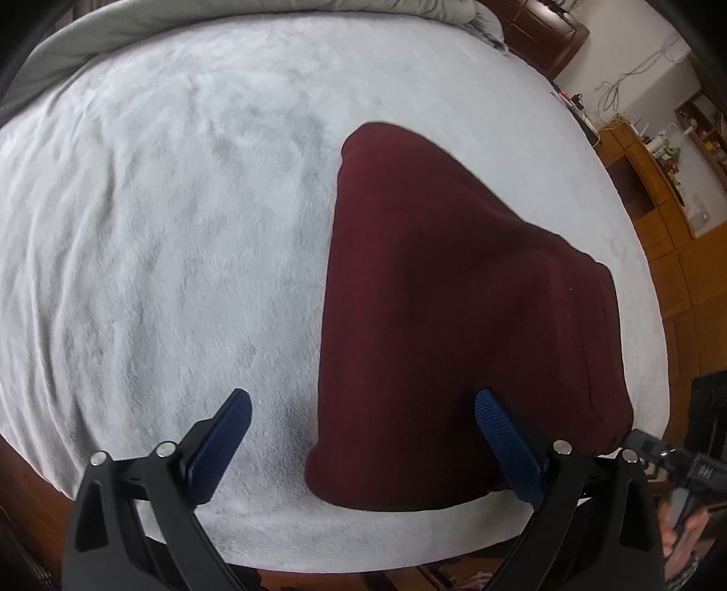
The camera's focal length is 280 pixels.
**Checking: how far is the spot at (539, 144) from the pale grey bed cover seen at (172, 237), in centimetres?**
64.3 cm

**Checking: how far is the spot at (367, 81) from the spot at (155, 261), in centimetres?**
34.4 cm

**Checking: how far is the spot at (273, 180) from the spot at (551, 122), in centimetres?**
86.1 cm

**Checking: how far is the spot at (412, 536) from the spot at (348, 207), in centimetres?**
21.2 cm

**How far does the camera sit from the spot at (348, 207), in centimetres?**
15.0 cm

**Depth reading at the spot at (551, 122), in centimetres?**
55.0 cm

